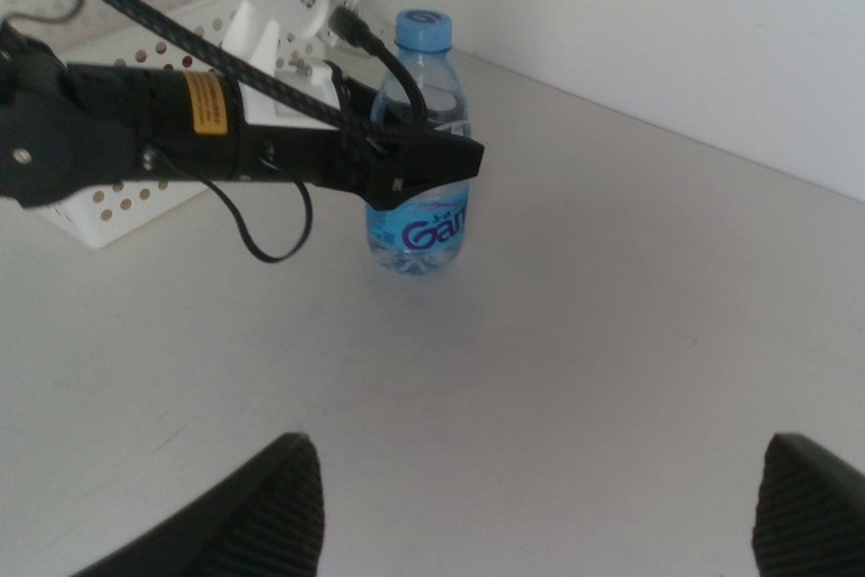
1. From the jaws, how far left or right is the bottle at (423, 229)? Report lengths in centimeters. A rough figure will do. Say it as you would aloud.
Six centimetres to the left.
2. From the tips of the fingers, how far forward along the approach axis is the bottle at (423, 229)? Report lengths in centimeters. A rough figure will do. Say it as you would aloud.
Thirty-five centimetres.
